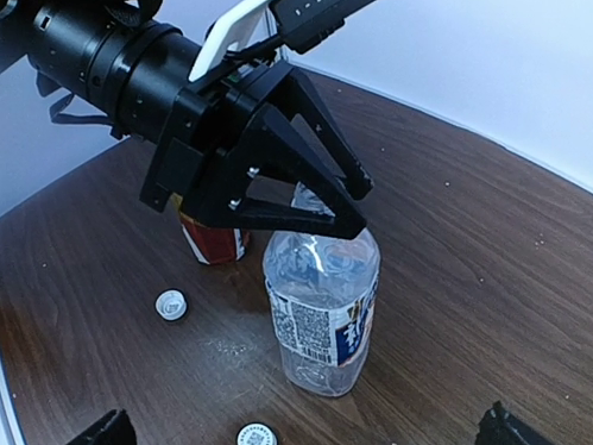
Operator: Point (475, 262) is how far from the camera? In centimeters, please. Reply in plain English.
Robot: Relative to the camera, point (475, 262) sits at a depth of 39.8 cm.
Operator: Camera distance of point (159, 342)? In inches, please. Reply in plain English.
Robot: Relative to the camera, point (159, 342) sits at a depth of 14.7 in.
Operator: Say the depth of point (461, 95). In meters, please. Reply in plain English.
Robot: Point (461, 95) appears at a camera distance of 0.579 m.
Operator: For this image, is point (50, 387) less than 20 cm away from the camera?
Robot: No
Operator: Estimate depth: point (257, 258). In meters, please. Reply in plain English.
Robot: Point (257, 258) is at a depth of 0.440 m.
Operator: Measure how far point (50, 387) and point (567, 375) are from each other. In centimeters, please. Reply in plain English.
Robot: A straight line from point (50, 387) to point (567, 375) would be 50.5 cm long.
